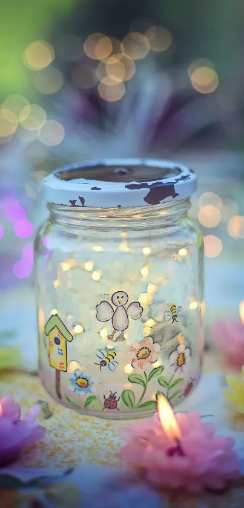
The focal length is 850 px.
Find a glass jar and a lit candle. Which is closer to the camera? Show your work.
Glass jar: pixel (118, 286), depth ≈ 42.5 cm
Lit candle: pixel (180, 450), depth ≈ 34.7 cm
Depths: 34.7 < 42.5
Closer to the camera: lit candle
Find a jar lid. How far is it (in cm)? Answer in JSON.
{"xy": [119, 183], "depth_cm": 37.8}
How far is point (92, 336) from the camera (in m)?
0.392
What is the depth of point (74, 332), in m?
0.392
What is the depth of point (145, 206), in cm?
37.2
